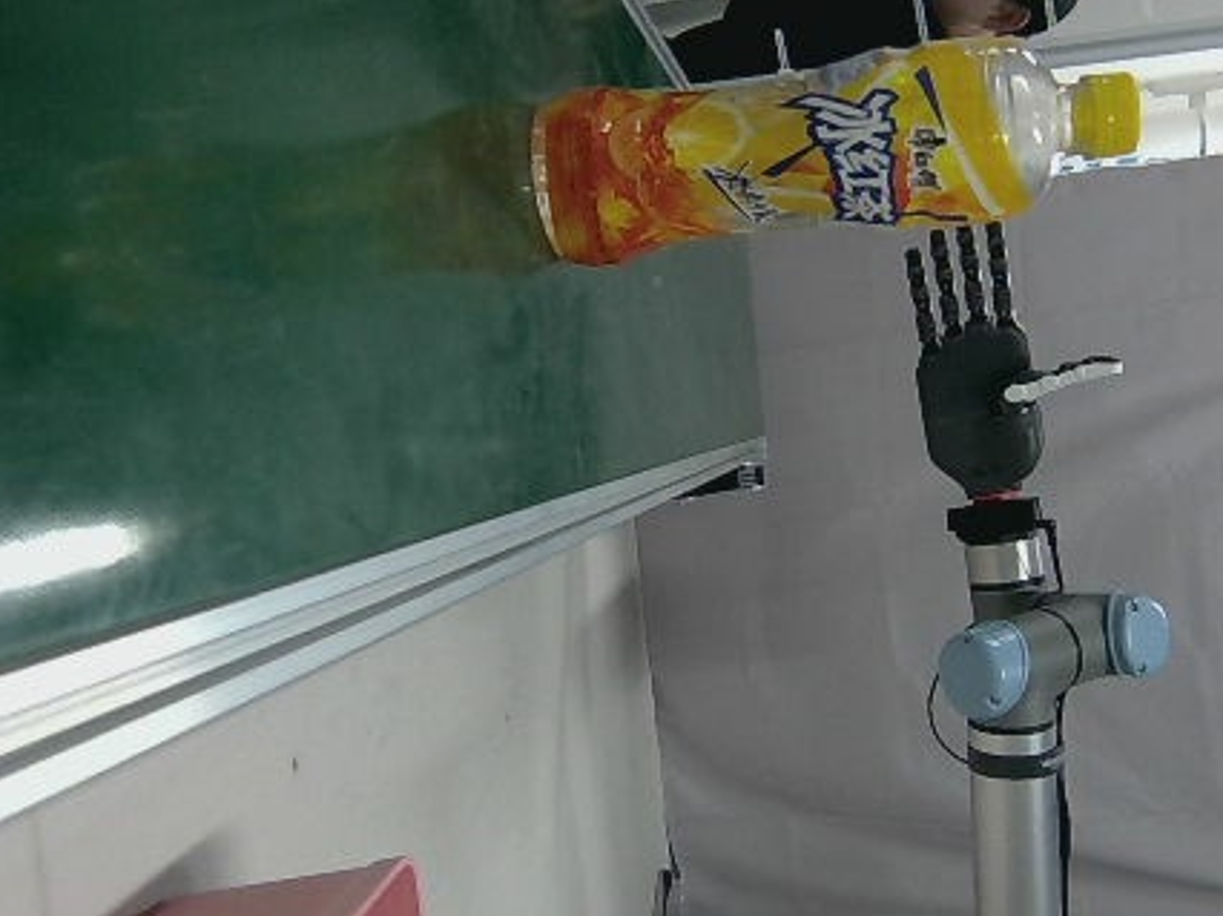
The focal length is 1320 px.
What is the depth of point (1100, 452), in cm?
156.4
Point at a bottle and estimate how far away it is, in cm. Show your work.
Position in the image: (948, 130)
Edges: (828, 68), (845, 219)
Size in the image = sqrt((845 - 828)**2 + (219 - 68)**2) = 152 px
Real size ~ 5.3 cm
Distance from the camera = focal length * real size / size in the image = 1320 * 5.3 / 152 = 46.0 cm
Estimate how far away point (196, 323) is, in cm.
22.1
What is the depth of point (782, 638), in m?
1.618
